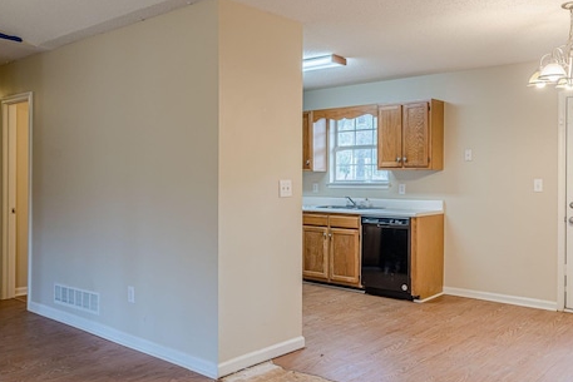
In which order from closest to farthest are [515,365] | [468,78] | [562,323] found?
1. [515,365]
2. [562,323]
3. [468,78]

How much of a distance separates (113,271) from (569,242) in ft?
12.8

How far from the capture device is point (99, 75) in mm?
4085

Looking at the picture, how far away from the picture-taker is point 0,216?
5.36 metres

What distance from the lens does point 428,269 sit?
5176 millimetres

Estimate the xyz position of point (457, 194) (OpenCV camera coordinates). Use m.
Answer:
(1.76, 0.04, 5.34)

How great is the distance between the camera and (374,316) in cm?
458

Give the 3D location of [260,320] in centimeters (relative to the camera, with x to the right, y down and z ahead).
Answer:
(-17, 85, 348)

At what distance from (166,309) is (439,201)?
3171mm

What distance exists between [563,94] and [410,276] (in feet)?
7.12

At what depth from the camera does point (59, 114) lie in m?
4.52

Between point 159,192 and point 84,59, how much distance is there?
1449 mm

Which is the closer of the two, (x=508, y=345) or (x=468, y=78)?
(x=508, y=345)

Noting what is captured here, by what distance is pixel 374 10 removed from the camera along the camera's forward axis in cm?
340

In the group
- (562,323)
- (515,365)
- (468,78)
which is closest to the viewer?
(515,365)

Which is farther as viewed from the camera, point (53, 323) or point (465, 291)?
point (465, 291)

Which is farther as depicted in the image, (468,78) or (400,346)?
(468,78)

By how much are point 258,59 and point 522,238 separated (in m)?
3.12

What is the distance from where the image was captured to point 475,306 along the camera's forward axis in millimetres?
4908

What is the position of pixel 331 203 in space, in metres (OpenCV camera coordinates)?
(0.56, 0.15, 6.49)

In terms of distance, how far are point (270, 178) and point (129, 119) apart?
1143 mm

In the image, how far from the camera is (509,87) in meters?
4.94

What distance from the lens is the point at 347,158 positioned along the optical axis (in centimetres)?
635
